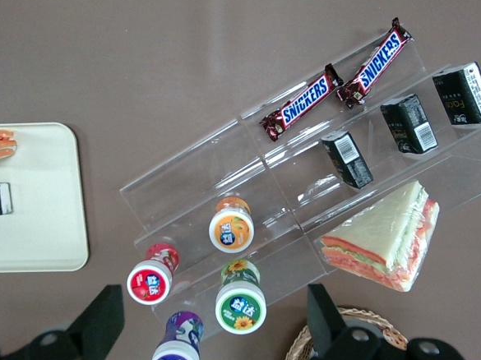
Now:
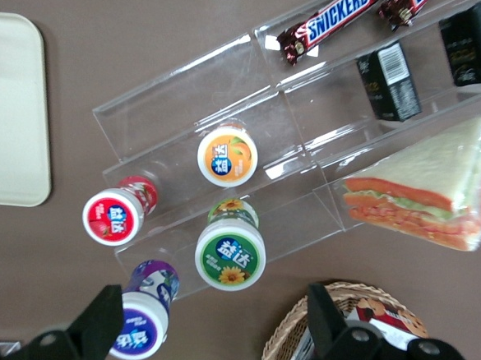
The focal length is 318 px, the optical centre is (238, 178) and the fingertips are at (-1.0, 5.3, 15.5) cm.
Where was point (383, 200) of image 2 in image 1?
[347, 255]
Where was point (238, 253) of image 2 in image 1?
[246, 306]
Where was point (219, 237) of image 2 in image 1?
[231, 296]
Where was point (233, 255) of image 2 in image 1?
[242, 308]
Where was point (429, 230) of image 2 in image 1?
[379, 277]
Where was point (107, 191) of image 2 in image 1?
[143, 264]
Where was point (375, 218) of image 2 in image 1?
[345, 266]
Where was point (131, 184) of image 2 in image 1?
[159, 253]
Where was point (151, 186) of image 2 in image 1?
[173, 250]
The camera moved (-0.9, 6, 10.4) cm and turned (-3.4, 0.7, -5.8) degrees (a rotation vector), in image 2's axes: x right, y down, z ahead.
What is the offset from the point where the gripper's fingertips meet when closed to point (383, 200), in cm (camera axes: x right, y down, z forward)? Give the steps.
Match in image 1: (347, 255)
Lens distortion: small
With the camera's turn undone = (347, 255) rotated by (3.4, -0.7, 5.8) degrees = (334, 245)
Parallax in x = 334 - 383 = -49 px
Pixels from centre = 334 - 238 = 96 px
Depth = (focal length * move right - pixels from centre * move ahead) / parallax = (318 * (-0.9) - 96 * 10.4) / (-49) = (-286.2 - 998.4) / (-49) = -1284.6 / (-49) = 26.2 cm
Right of the camera = (x - centre x) * depth / focal length = (383 - 238) * 26.2 / 318 = 11.9 cm
Down from the camera = (y - centre y) * depth / focal length = (200 - 178) * 26.2 / 318 = 1.8 cm
From the fingertips = (right, down, depth) - fingertips = (11.9, 1.8, 26.2) - (-1.0, 5.3, 15.5) = (12.9, -3.5, 10.7) cm
Between the fingers? no
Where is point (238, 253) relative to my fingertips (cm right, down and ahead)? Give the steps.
Match in image 1: (246, 306)
Lens distortion: small
With the camera's turn undone = (246, 306) rotated by (3.4, -0.7, 5.8) degrees = (230, 285)
Parallax in y = 285 - 253 = 32 px
Pixels from centre = 285 - 178 = 107 px
Depth = (focal length * move down - pixels from centre * move ahead) / parallax = (318 * 6 - 107 * 10.4) / 32 = (1908 - 1112.8) / 32 = 795.2 / 32 = 24.9 cm
Right of the camera = (x - centre x) * depth / focal length = (238 - 238) * 24.9 / 318 = 0.0 cm
Down from the camera = (y - centre y) * depth / focal length = (253 - 178) * 24.9 / 318 = 5.9 cm
From the fingertips = (right, down, depth) - fingertips = (0.0, 5.9, 24.9) - (-1.0, 5.3, 15.5) = (1.0, 0.6, 9.4) cm
Between the fingers? no
